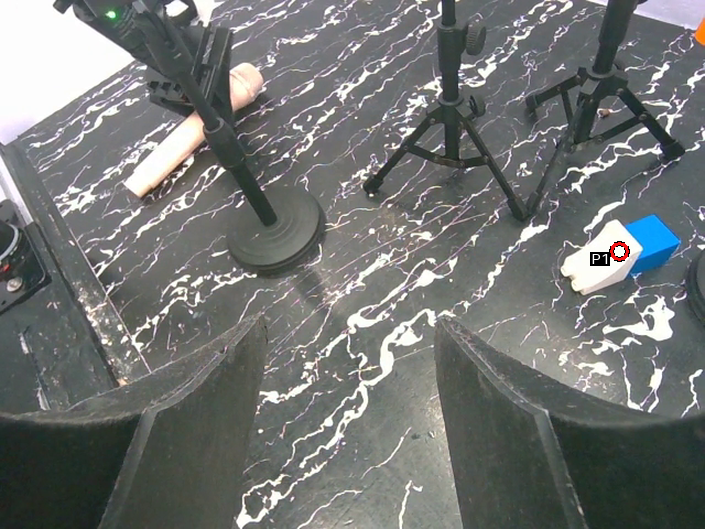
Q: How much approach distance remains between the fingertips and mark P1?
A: Approximately 0.147 m.
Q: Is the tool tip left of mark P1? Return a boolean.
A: True
